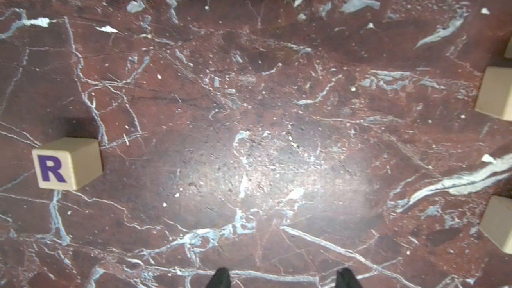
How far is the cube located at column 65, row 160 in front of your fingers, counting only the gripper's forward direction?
Around 0.099 m
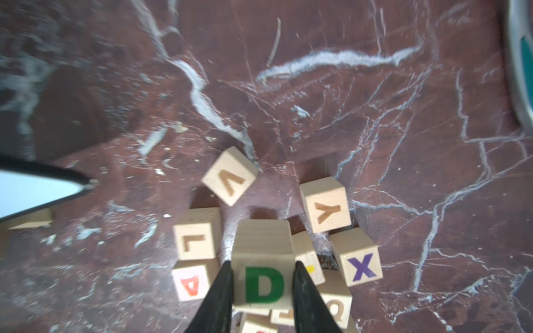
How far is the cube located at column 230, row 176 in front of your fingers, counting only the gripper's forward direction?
Around 0.059 m
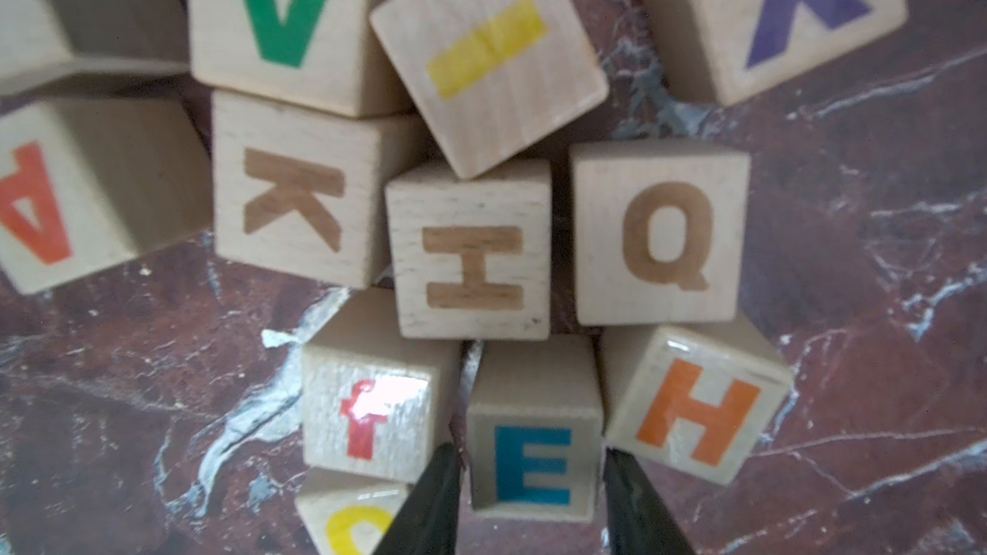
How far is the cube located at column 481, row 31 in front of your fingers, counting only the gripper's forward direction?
Around 0.009 m
